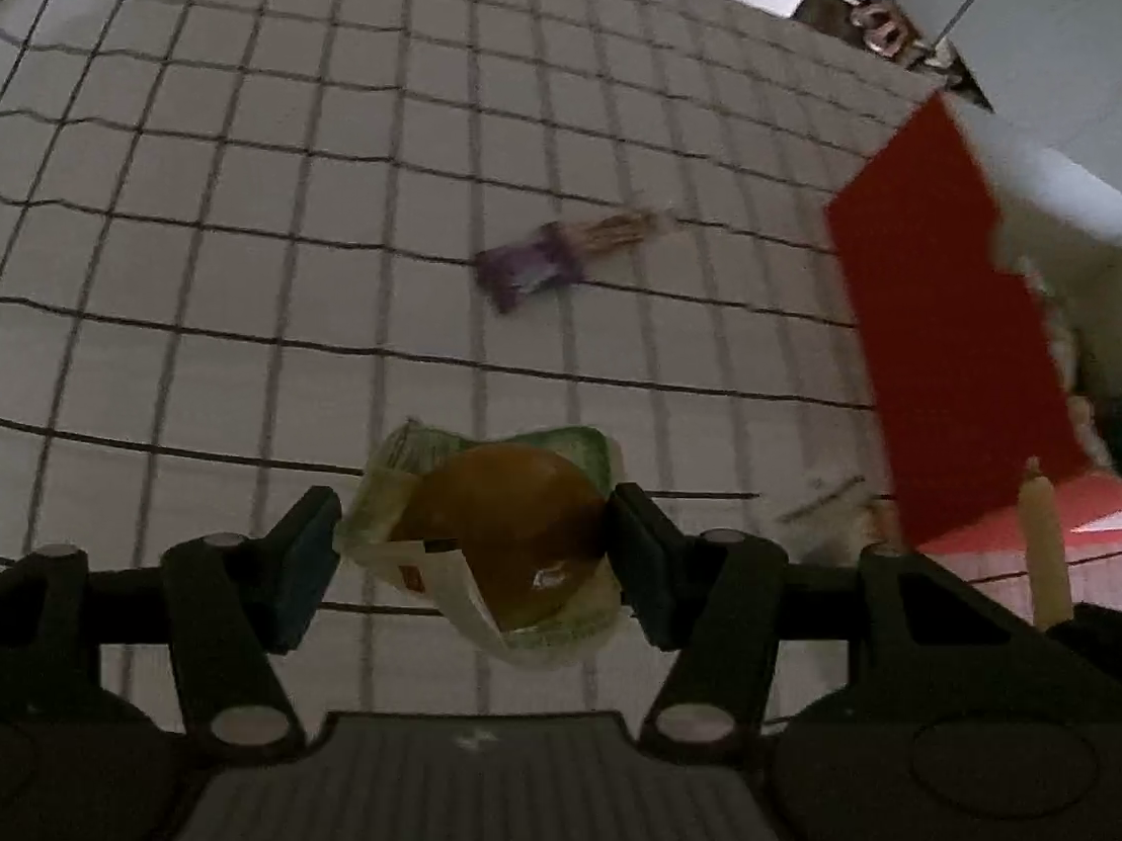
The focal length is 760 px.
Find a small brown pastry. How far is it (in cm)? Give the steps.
Pixel: (518, 507)
Edge pixels: (441, 464), (581, 584)
Size in pixels = sqrt((581 - 441)^2 + (584 - 464)^2) = 184 px
Physical size: about 3.4 cm
Distance from the camera = focal length * physical size / size in pixels = 760 * 3.4 / 184 = 14.0 cm
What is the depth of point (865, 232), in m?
0.366
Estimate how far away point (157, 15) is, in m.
0.338
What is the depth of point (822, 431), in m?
0.323
